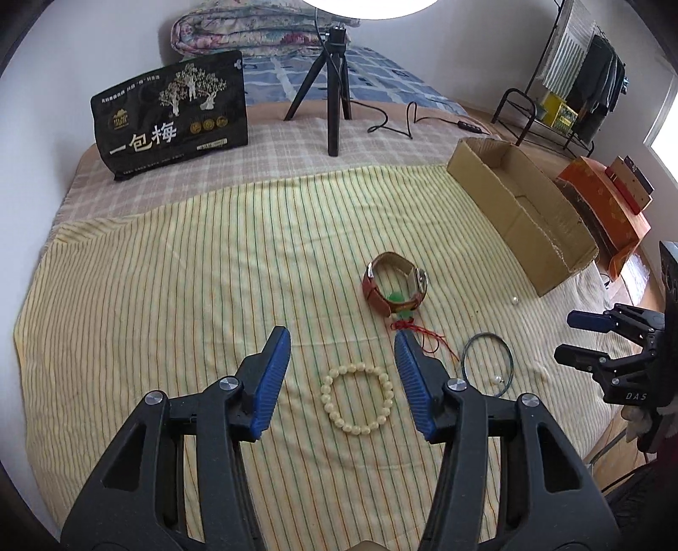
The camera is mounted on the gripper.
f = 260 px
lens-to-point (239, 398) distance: 0.07 m
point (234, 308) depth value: 0.21 m
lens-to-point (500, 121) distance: 1.50 m
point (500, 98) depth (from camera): 1.56 m
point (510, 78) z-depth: 1.37 m
